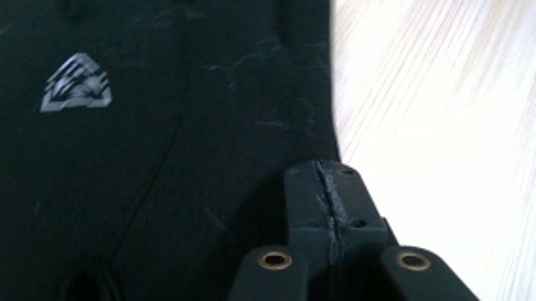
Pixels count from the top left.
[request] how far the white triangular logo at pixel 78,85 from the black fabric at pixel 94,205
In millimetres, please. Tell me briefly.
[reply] approx 31 mm
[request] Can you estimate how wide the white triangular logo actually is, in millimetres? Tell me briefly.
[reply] My estimate is 14 mm.
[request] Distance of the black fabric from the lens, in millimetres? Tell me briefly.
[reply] Looks like 90 mm.
